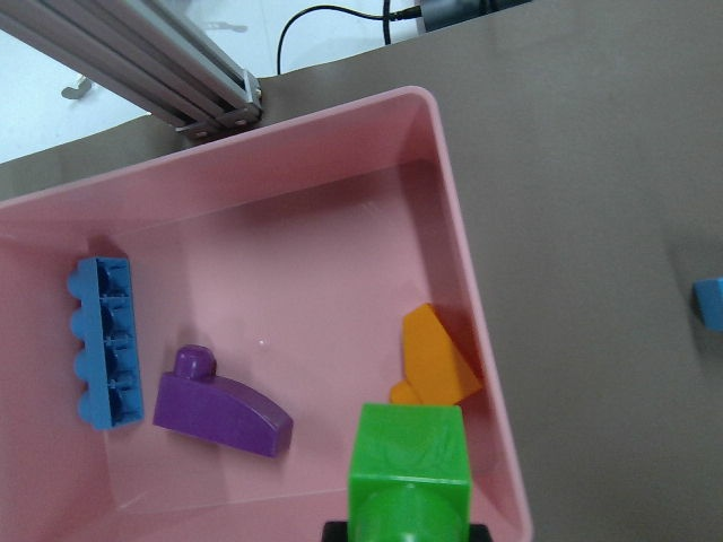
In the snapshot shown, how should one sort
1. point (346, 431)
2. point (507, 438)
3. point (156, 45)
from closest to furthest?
point (507, 438), point (156, 45), point (346, 431)

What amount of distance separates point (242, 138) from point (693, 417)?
32.0 cm

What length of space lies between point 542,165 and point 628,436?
0.184 metres

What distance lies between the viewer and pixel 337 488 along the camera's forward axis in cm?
36.9

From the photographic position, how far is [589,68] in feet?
1.150

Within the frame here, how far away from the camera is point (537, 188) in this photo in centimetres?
35.3

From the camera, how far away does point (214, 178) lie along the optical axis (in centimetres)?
34.2

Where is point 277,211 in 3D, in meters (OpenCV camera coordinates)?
(-0.064, -0.043, 0.393)

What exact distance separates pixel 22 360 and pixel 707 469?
45.7 centimetres

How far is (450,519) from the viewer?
12.6cm

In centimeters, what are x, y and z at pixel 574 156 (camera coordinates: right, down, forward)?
(14.1, -7.6, 34.9)

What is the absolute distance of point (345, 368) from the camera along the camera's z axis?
1.224 ft

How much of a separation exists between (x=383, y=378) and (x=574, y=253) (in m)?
0.154

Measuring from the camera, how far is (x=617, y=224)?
1.117 ft

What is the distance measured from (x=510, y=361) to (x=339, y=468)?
0.141 meters

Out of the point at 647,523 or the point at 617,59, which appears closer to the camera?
the point at 647,523

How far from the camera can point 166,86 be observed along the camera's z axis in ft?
1.084

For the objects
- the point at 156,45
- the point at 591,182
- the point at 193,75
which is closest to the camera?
the point at 156,45

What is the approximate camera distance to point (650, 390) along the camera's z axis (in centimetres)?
33.0

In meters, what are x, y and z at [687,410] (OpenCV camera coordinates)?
(0.202, 0.088, 0.324)

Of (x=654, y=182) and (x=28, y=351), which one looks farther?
(x=28, y=351)

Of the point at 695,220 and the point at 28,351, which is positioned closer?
the point at 695,220

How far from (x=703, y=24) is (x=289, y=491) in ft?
1.387
